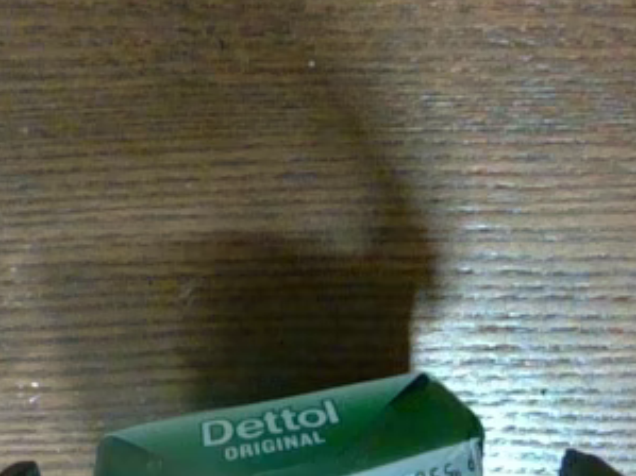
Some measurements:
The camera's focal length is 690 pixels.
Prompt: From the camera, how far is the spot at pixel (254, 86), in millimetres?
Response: 104mm.

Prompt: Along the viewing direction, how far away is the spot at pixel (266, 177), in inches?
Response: 4.3in.

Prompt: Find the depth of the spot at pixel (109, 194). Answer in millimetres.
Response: 106mm.

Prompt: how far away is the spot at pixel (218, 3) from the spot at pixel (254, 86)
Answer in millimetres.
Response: 13mm.

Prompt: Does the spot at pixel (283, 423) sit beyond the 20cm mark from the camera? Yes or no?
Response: No.

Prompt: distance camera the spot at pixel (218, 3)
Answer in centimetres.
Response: 10.0cm.

